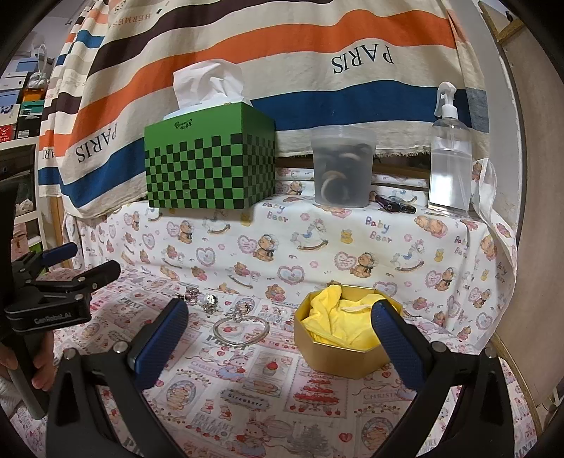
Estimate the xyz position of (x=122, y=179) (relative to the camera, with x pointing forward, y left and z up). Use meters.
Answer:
(0.324, 0.305, 0.112)

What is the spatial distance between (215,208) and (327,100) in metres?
0.25

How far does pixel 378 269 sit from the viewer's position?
0.26 m

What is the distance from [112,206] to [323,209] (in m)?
0.41

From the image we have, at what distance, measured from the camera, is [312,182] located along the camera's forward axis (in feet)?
1.16

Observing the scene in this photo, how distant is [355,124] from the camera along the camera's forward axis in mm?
296

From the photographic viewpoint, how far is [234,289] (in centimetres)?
33.1

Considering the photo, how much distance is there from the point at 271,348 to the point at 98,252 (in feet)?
1.70

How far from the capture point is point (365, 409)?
0.13 m

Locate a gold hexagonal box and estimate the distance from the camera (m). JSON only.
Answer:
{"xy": [338, 356], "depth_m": 0.169}

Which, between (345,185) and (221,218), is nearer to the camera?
(345,185)

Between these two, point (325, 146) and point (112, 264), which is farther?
point (325, 146)

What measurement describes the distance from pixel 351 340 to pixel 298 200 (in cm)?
19.1

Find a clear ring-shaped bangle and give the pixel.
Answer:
[240,329]

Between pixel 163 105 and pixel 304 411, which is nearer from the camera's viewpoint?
pixel 304 411

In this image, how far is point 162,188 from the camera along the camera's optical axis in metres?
0.28

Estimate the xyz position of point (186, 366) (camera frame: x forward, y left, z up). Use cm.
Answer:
(18.0, 9.8, -13.4)

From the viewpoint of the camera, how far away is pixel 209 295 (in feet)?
1.00

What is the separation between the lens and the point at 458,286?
21.6 centimetres
